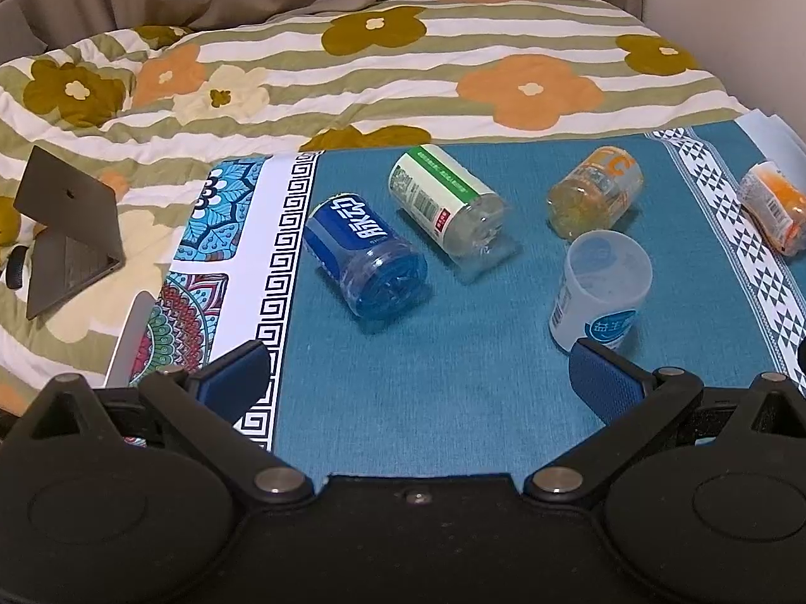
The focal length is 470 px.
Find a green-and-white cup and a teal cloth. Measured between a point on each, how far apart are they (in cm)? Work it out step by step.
Green-and-white cup: pixel (444, 201), depth ≈ 35.8 cm
Teal cloth: pixel (460, 368), depth ≈ 32.7 cm
Gap in the image plane ≈ 12.1 cm
Depth gap = 35.8 - 32.7 = 3.1 cm
Distance = √(gap in the image plane² + depth gap²) = √(12.1² + 3.1²) = 12.5 cm
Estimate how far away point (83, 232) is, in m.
0.62
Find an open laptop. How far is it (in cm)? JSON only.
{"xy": [68, 229], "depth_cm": 59.0}
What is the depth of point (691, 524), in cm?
4.6
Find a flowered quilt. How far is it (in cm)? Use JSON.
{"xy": [365, 71], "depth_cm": 98.6}
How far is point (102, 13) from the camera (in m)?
1.19
